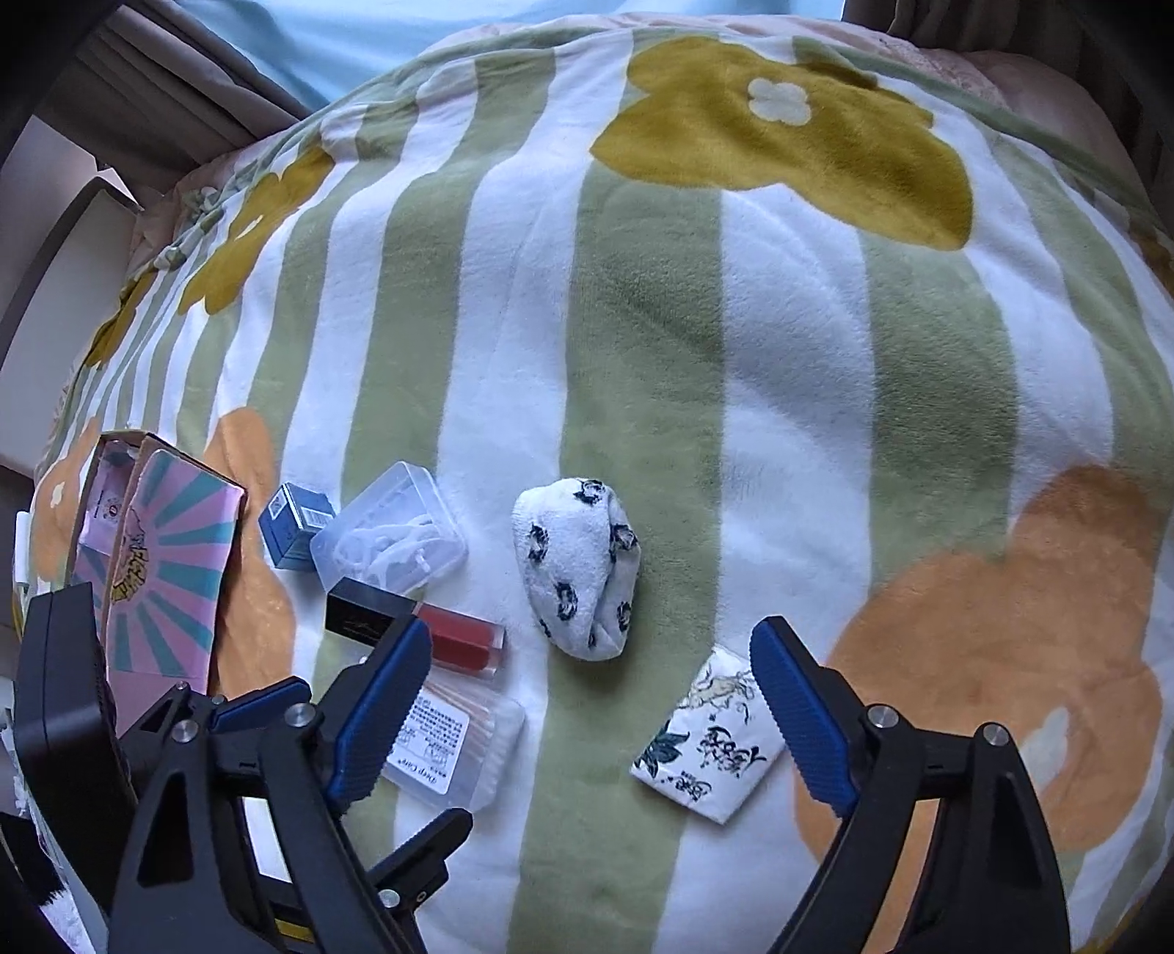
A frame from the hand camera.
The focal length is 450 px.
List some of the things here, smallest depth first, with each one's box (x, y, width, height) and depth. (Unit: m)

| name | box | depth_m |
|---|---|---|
| white printed tissue packet | [630, 647, 155, 177] | 0.147 |
| white patterned cloth | [513, 478, 128, 183] | 0.156 |
| clear plastic floss box | [382, 666, 143, 146] | 0.159 |
| small blue box | [259, 483, 76, 88] | 0.209 |
| clear plastic cotton swab box | [310, 462, 157, 132] | 0.216 |

